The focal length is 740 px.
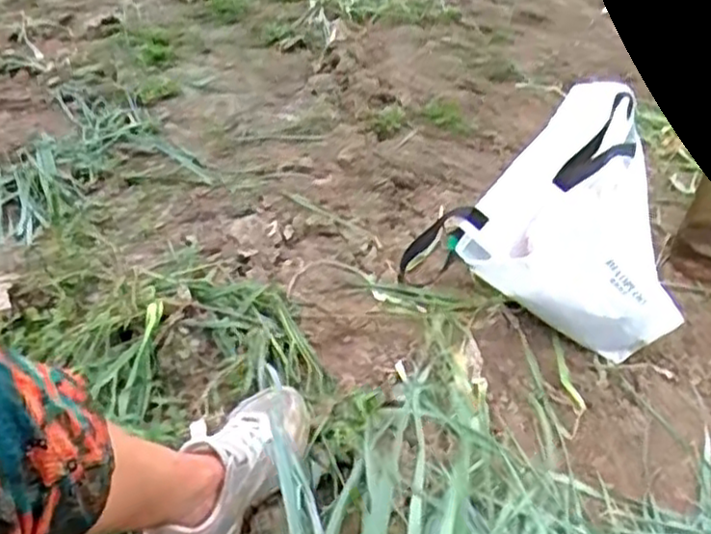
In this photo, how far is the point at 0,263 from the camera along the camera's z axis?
1.09m

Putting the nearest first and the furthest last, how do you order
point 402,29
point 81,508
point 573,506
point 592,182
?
point 81,508
point 573,506
point 592,182
point 402,29

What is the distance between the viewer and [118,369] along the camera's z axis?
0.90 m

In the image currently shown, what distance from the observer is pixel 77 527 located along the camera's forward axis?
548mm

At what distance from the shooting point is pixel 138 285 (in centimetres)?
99.0

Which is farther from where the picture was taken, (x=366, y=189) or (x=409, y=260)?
(x=366, y=189)

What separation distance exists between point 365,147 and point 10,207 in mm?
619

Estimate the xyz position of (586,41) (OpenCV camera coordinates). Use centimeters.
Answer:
(55.6, -54.2, 177.1)

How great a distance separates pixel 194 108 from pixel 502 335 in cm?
78.4

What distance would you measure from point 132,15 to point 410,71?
0.61m

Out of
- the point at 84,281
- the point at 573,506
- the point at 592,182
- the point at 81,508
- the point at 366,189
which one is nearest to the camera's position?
the point at 81,508

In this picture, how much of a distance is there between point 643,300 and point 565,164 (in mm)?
210

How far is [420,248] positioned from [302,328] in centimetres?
23.1

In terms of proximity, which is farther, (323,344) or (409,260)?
(409,260)

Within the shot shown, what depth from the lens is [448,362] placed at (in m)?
1.00

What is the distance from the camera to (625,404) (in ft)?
3.19

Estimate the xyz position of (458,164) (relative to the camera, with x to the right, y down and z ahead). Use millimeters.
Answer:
(190, -190, 1363)

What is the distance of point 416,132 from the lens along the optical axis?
4.642 feet

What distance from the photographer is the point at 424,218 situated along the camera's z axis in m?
1.24

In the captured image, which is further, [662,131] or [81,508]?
[662,131]

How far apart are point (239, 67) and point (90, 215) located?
53.9cm

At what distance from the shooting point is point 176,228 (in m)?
1.21

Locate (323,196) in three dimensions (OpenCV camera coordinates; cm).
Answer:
(-5.5, -12.0, 124.7)
